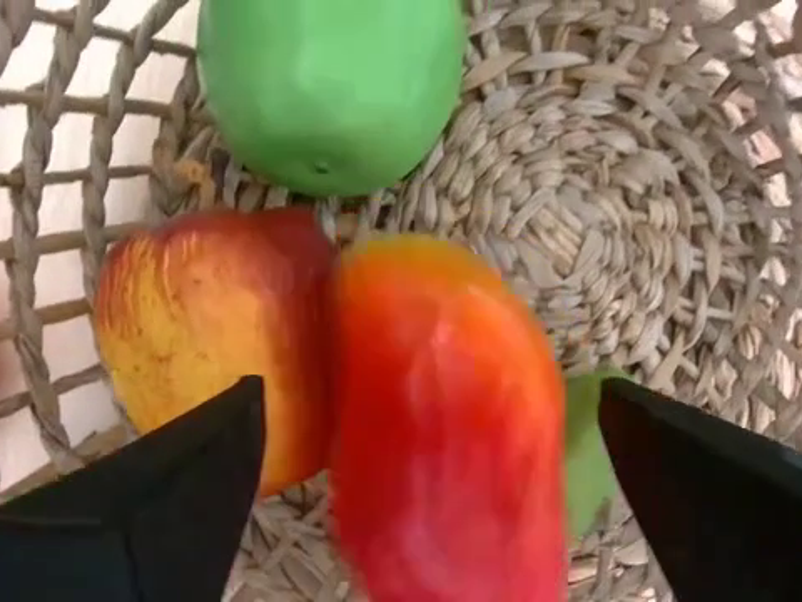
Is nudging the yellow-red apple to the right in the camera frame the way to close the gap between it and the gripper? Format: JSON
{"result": "yes"}
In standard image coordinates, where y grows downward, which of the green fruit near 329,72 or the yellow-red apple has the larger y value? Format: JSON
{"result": "the yellow-red apple"}
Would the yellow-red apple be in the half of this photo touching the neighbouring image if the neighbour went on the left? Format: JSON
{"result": "yes"}
